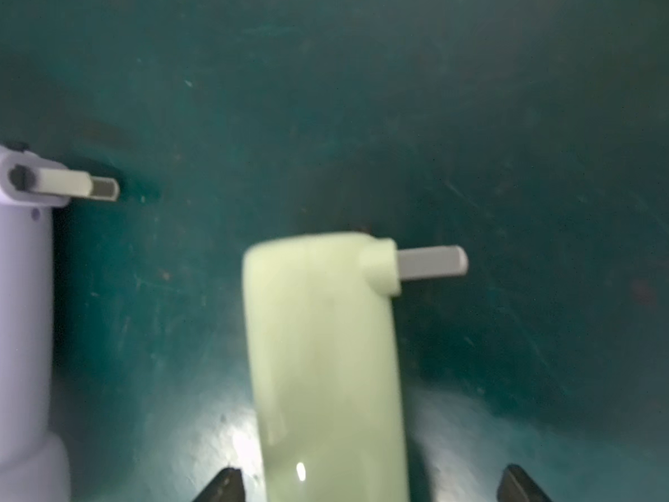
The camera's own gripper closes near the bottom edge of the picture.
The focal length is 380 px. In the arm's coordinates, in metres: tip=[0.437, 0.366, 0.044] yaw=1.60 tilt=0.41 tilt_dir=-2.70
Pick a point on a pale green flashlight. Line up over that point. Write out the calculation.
Pale green flashlight: at (326, 413)
Where the gripper would land: (361, 492)
Gap right in the picture ≈ -0.005 m
Gap up in the picture ≈ 0.025 m
Picture right, in the arm's axes = (cos(yaw), sin(yaw)) = (cos(1.60), sin(1.60)) = (-0.029, 1.000)
Picture up, in the arm's axes = (-sin(yaw), cos(yaw)) = (-1.000, -0.029)
Move = gap right * picture right + gap up * picture up = -0.005 * (-0.029, 1.000) + 0.025 * (-1.000, -0.029) = (-0.025, -0.006) m
Target = tip + move = (0.437, 0.366) + (-0.025, -0.006) = (0.412, 0.360) m
Distance to move = sqrt((-0.025)^2 + (-0.006)^2) = 0.026 m
Lined up before the move (within 0.02 m)? 0.026 >= 0.02, so no
